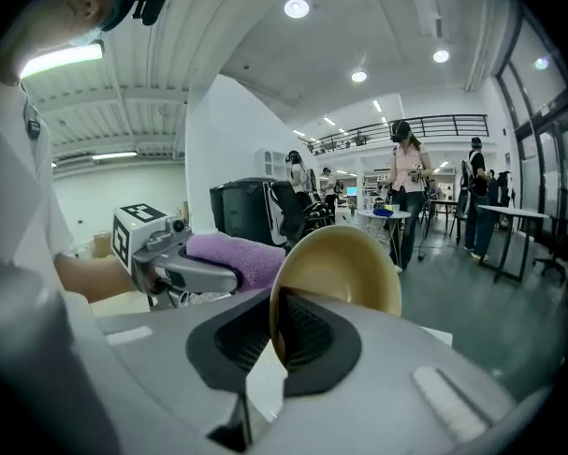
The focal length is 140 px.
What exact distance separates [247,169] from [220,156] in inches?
25.19

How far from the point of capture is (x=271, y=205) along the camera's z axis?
164.9cm

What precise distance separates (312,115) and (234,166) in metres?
6.51

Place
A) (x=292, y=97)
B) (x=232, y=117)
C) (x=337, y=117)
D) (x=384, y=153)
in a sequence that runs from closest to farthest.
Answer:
(x=232, y=117)
(x=384, y=153)
(x=292, y=97)
(x=337, y=117)

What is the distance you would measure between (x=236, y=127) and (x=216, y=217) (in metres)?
2.07

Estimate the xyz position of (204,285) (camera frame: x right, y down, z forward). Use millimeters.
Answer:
(-79, 59, 126)

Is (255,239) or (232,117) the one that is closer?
(255,239)

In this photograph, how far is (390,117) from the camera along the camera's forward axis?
5.27 meters

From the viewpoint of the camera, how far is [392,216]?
96.3 cm

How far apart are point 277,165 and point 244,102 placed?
5.598ft

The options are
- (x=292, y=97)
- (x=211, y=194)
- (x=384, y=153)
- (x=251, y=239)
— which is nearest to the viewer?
(x=251, y=239)

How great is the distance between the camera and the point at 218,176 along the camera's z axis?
241.7 centimetres

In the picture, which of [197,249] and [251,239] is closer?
[197,249]

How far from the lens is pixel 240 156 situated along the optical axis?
2.68 m

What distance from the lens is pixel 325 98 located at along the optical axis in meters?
5.02

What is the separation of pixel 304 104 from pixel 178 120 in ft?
20.51

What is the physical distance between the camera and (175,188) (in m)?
3.98

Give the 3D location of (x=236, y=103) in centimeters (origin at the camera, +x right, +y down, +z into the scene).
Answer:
(-103.6, -271.6, 237.3)

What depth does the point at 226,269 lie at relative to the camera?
13.0cm

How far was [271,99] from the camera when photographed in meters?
5.34

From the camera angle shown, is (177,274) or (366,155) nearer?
(177,274)

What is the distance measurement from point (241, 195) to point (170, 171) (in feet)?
14.37

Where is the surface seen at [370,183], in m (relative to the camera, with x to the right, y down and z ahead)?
(3.834, -1.889, 5.587)
